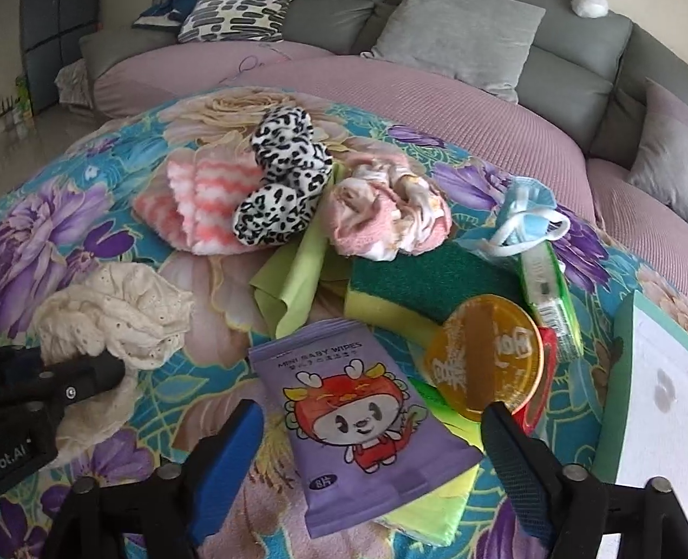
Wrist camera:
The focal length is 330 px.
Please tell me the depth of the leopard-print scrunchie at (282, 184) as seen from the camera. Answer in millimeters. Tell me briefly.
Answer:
164 millimetres, roughly.
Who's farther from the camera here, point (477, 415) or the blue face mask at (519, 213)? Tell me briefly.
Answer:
The blue face mask at (519, 213), I'd say.
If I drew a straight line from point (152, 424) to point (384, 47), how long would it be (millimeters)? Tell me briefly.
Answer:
Approximately 901 millimetres.
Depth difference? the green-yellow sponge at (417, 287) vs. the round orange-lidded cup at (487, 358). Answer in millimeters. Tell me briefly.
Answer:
About 41 millimetres.
